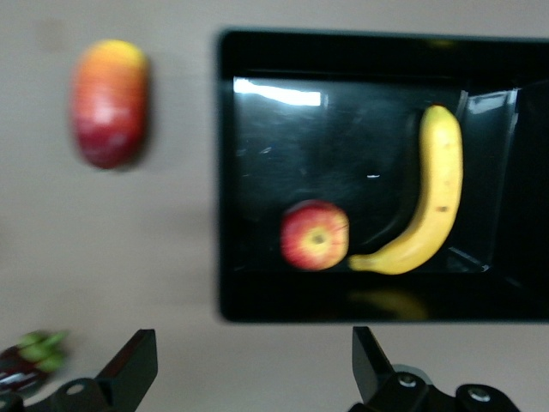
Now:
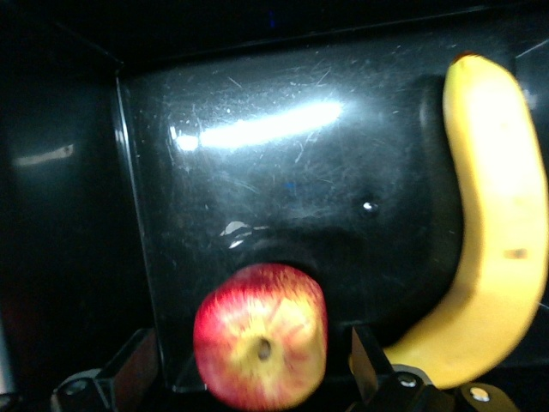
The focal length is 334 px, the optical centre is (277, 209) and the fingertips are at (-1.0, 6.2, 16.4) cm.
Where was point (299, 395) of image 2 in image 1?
[332, 262]
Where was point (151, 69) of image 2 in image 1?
[255, 75]
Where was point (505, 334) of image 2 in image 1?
[429, 248]
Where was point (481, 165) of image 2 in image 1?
[433, 163]
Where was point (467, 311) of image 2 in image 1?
[414, 235]
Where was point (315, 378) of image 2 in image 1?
[341, 255]
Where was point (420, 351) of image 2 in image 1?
[387, 255]
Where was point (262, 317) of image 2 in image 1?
[322, 222]
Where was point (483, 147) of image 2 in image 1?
[436, 154]
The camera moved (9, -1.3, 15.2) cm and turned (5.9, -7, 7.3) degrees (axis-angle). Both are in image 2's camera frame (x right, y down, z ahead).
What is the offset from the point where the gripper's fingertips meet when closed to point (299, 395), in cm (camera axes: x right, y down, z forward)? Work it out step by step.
Same point in image 1: (332, 262)
Lens distortion: small
Without the rotation = (332, 262) rotated by (-5.9, 7, -7.3) degrees = (386, 290)
Shift in y = 290 - 395 = -105 px
Pixels from centre = 290 - 209 = 81 px
Depth = (focal length * move down - pixels from centre * move ahead) / shift = (334 * (-1.3) - 81 * 15.2) / (-105) = (-434.2 - 1231.2) / (-105) = -1665.4 / (-105) = 15.9 cm
Right of the camera = (x - centre x) * depth / focal length = (299 - 277) * 15.9 / 334 = 1.0 cm
Down from the camera = (y - centre y) * depth / focal length = (395 - 209) * 15.9 / 334 = 8.9 cm
Offset = (right, down, depth) - fingertips = (1.0, 8.9, 15.9) - (-1.0, 6.2, 16.4) = (2.0, 2.7, -0.5) cm
Between the fingers? no
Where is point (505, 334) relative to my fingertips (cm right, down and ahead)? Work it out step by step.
Same point in image 1: (429, 248)
Lens distortion: small
Without the rotation = (429, 248) rotated by (-5.9, 7, -7.3) degrees = (491, 263)
Shift in y = 263 - 334 = -71 px
Pixels from centre = 263 - 209 = 54 px
Depth = (focal length * move down - pixels from centre * move ahead) / shift = (334 * (-1.3) - 54 * 15.2) / (-71) = (-434.2 - 820.8) / (-71) = -1255 / (-71) = 17.7 cm
Right of the camera ≈ 12.3 cm
Down from the camera ≈ 6.7 cm
Offset = (right, down, depth) - fingertips = (12.3, 6.7, 17.7) - (-1.0, 6.2, 16.4) = (13.3, 0.5, 1.3) cm
Between the fingers? no
